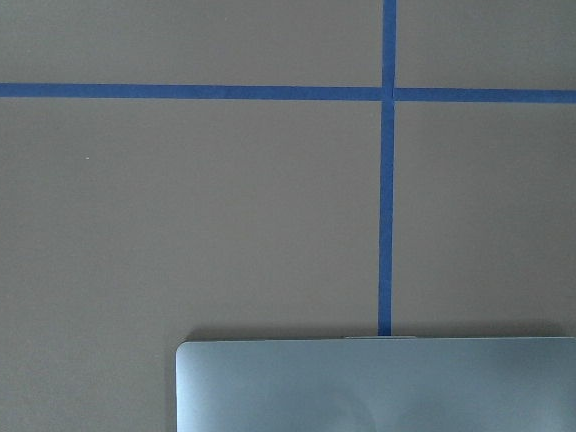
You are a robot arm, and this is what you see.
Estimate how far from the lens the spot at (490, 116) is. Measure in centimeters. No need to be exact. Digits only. 35
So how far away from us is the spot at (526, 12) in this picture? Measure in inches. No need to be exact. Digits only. 14
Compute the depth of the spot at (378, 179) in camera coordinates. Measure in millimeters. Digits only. 352
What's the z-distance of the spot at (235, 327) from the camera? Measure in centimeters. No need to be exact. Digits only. 36
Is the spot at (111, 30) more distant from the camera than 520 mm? No.
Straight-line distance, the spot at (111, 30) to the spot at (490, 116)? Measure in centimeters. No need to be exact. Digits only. 29
